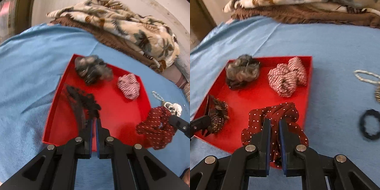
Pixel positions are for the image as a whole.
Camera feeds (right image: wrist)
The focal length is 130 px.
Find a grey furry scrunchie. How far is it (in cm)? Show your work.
Position in the image: (242, 71)
Endpoints: (225, 79), (258, 62)
Apparent size = √((258 − 225)² + (79 − 62)²) = 37 px
Actual size ≈ 9.0 cm
Depth = focal length × actual size ÷ apparent size = 130 × 9.0 ÷ 37 = 31.6 cm
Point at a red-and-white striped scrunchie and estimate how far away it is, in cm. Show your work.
Position in the image: (287, 78)
Endpoints: (272, 89), (303, 66)
Apparent size = √((303 − 272)² + (89 − 66)²) = 39 px
Actual size ≈ 8.4 cm
Depth = focal length × actual size ÷ apparent size = 130 × 8.4 ÷ 39 = 28.0 cm
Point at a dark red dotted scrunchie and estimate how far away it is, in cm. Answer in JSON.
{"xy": [275, 115], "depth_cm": 13.7}
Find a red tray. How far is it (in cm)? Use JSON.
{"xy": [252, 103], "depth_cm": 28.4}
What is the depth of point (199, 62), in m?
0.51
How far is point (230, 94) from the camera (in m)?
0.32
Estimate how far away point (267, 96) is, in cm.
28.3
